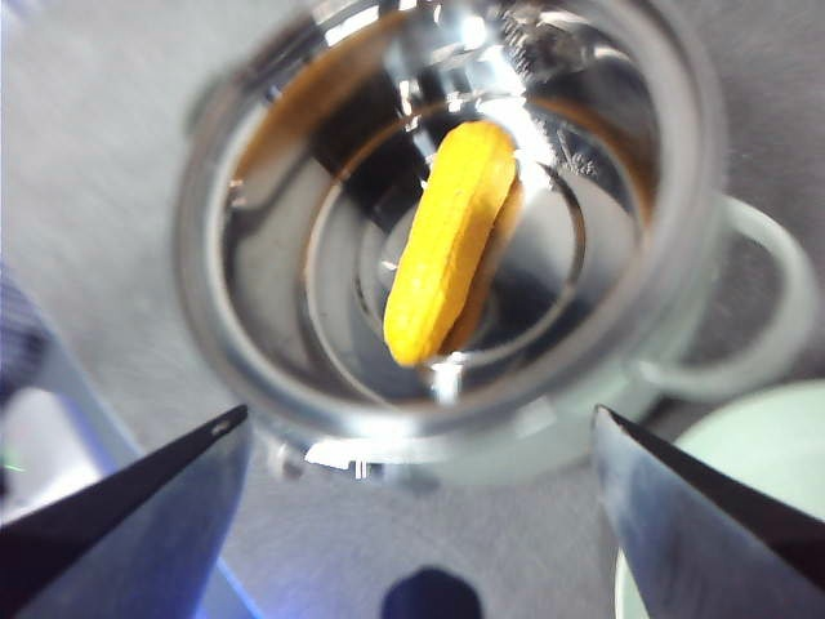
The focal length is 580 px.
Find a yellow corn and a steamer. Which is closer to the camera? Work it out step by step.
Yellow corn: at (450, 237), depth: about 28.9 cm
Steamer: at (195, 259), depth: about 26.2 cm
Depths: 26.2 < 28.9
Closer: steamer
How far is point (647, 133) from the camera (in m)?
0.250
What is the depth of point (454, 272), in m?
0.288
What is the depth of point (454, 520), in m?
0.327
